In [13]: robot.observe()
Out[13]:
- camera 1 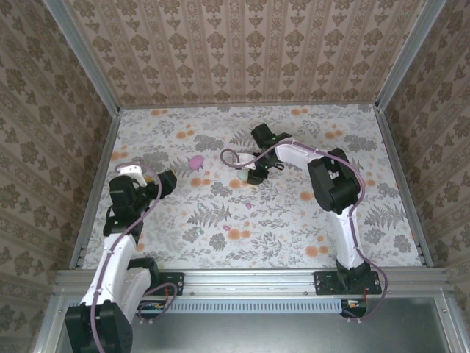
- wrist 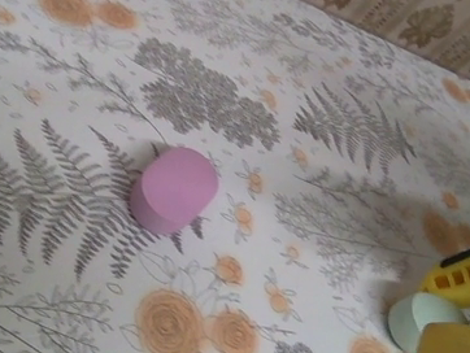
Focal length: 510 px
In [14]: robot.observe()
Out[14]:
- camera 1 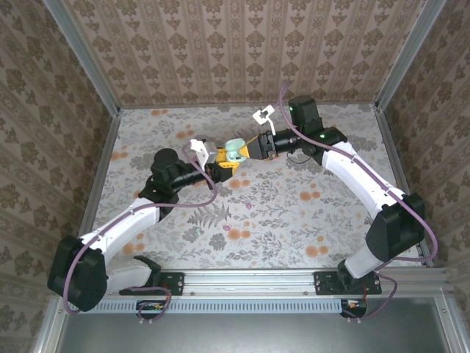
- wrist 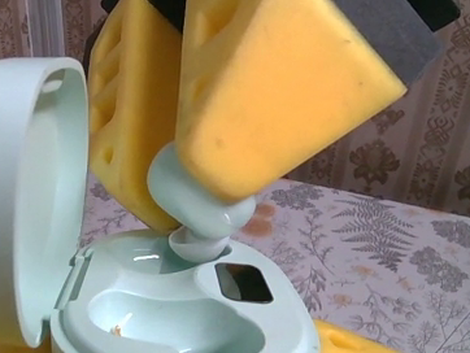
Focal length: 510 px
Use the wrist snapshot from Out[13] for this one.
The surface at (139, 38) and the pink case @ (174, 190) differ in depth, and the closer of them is the pink case @ (174, 190).
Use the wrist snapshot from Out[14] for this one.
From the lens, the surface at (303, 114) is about eighty-seven millimetres away.
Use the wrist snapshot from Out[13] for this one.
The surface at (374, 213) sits four hundred thirty-one millimetres from the camera.
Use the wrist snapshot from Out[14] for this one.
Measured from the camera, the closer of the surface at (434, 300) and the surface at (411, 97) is the surface at (434, 300).
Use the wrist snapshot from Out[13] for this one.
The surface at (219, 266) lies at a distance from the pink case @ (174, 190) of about fifty-seven millimetres.
